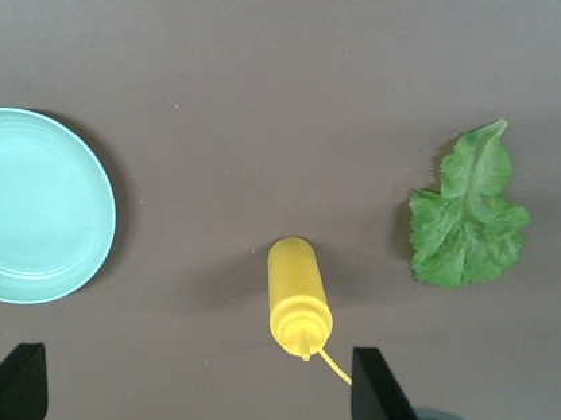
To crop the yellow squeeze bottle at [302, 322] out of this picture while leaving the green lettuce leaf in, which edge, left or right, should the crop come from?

left

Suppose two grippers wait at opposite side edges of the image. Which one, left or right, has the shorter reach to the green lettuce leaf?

right

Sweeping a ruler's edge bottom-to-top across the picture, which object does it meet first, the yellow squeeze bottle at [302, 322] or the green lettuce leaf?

the yellow squeeze bottle

